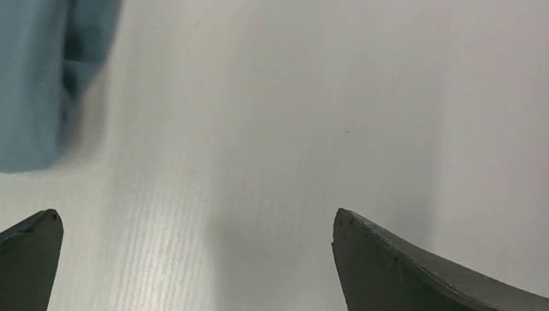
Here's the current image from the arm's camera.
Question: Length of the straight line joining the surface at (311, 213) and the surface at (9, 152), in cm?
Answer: Estimated: 15.4 cm.

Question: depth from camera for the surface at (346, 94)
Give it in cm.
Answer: Depth: 22.0 cm.

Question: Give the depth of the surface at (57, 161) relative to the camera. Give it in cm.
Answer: 23.0 cm, roughly.

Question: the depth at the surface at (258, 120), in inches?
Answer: Roughly 8.7 in.

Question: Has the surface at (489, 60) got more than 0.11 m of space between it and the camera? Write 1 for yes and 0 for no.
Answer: 1

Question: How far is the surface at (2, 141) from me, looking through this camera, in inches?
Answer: Close to 8.8 in.

